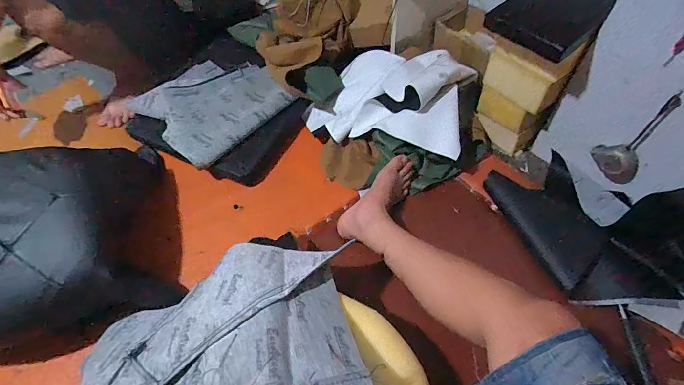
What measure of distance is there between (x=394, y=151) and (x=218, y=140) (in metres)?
0.438

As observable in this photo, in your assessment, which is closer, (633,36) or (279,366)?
(279,366)

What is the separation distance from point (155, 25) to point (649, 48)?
120.6 centimetres

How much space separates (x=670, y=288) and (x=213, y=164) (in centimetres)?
99.9

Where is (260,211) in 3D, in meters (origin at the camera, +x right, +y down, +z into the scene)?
(-0.202, 0.047, 0.885)

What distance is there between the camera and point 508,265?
2.710ft

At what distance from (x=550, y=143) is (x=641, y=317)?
1.290ft

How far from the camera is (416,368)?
0.539 m

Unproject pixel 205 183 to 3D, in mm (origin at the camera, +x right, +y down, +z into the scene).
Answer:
(-342, -23, 893)

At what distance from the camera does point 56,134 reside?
1035 millimetres

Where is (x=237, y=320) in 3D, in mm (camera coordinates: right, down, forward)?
(-146, 179, 498)

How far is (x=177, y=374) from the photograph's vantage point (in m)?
0.449

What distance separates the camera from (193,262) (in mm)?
809

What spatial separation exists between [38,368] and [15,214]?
0.319 m

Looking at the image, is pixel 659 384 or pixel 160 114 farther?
pixel 160 114

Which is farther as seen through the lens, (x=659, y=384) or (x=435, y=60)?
(x=435, y=60)

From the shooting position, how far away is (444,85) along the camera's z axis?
808mm

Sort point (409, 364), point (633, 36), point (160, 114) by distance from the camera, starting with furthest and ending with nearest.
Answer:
point (160, 114)
point (633, 36)
point (409, 364)

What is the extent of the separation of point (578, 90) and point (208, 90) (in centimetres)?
90.9

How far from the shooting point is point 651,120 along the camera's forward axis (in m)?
0.671

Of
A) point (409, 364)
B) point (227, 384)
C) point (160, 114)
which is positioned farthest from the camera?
point (160, 114)

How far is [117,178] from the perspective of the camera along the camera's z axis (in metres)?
0.802

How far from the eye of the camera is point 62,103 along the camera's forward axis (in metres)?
1.121
